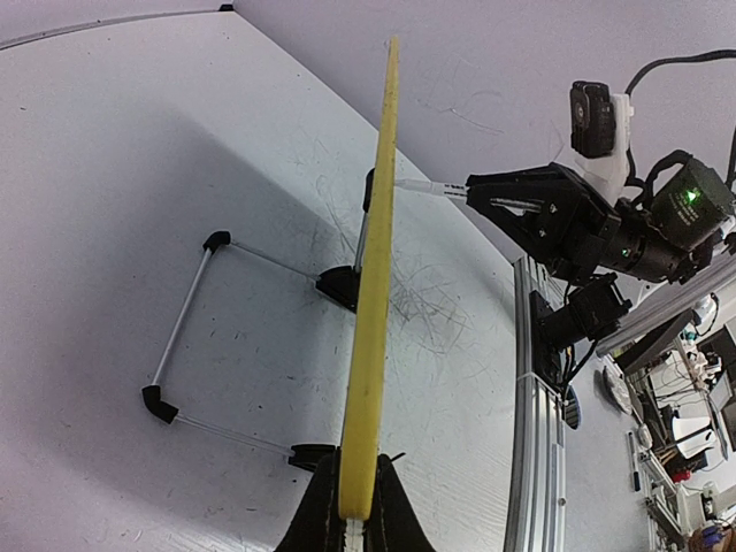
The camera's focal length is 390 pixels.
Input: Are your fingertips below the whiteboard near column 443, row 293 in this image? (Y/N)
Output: Y
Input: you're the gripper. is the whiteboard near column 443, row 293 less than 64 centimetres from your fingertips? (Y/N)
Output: Y
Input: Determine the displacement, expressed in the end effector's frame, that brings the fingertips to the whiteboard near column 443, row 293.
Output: 10.5 centimetres right / 14.7 centimetres down / 35.8 centimetres forward
